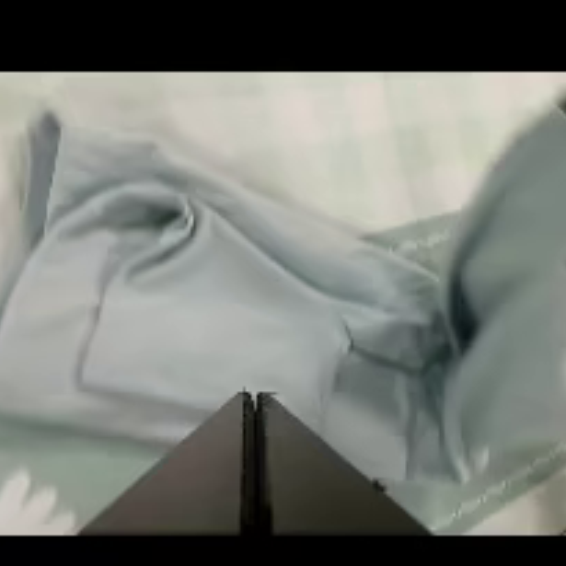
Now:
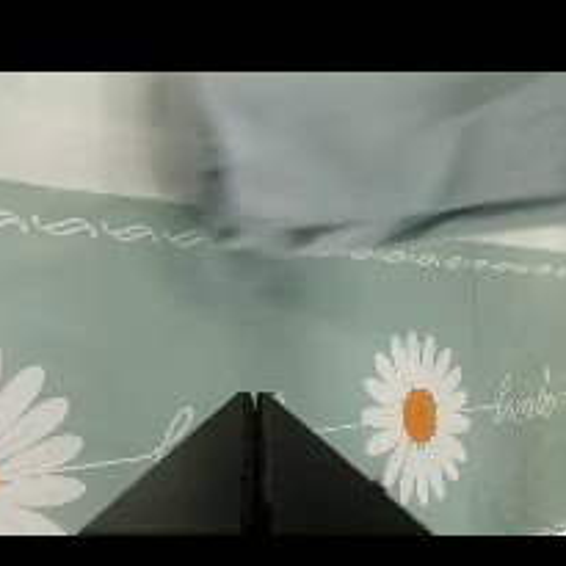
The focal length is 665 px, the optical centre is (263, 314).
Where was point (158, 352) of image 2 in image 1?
[121, 444]
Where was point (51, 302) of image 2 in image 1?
[15, 439]
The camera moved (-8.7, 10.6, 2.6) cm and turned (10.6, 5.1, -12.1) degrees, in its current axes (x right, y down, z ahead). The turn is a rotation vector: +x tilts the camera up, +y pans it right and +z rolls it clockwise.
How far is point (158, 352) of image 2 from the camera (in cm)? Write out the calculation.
Same point in image 1: (121, 444)
Lens distortion: small
Corrected for the turn = (121, 444) rotated by (-10.6, -5.1, 12.1) degrees = (9, 540)
Shift in y = 540 − 352 = 188 px
Pixels from centre = 540 − 314 = 226 px
Depth = (focal length × move down − pixels from centre × move ahead) ÷ shift = (665 × 10.6 − 226 × 2.6) ÷ 188 = (7049 − 587.6) ÷ 188 = 6461.4 ÷ 188 = 34.4 cm
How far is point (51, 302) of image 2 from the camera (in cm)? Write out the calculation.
Same point in image 1: (15, 439)
Lens distortion: small
Corrected for the turn = (15, 439) rotated by (-10.6, -5.1, 12.1) degrees = (-105, 512)
Shift in y = 512 − 302 = 210 px
Pixels from centre = 512 − 314 = 198 px
Depth = (focal length × move down − pixels from centre × move ahead) ÷ shift = (665 × 10.6 − 198 × 2.6) ÷ 210 = (7049 − 514.8) ÷ 210 = 6534.2 ÷ 210 = 31.1 cm
